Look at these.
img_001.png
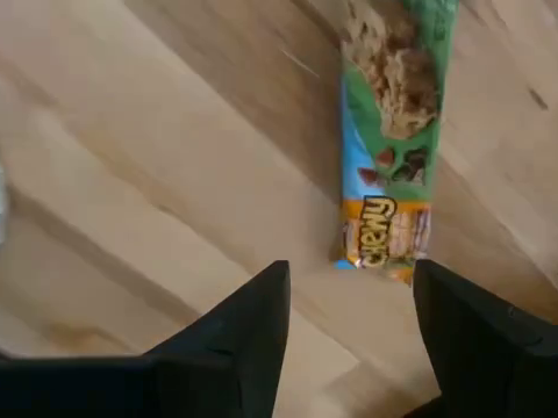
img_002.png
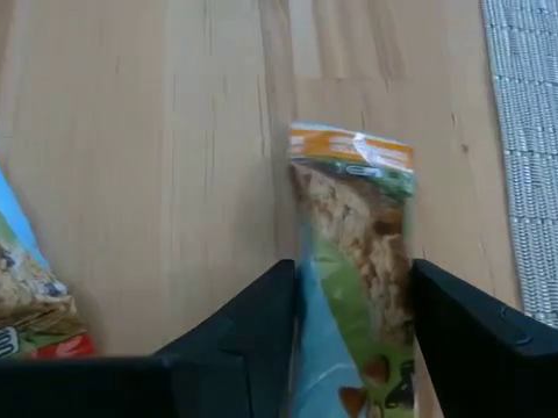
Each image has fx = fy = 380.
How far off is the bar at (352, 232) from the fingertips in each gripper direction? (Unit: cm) left: 0.2, then up: 1.9, then back: 1.2
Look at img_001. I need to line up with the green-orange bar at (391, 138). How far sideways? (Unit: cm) right: 1.5
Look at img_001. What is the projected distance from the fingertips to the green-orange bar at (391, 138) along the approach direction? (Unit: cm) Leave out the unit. 3.6
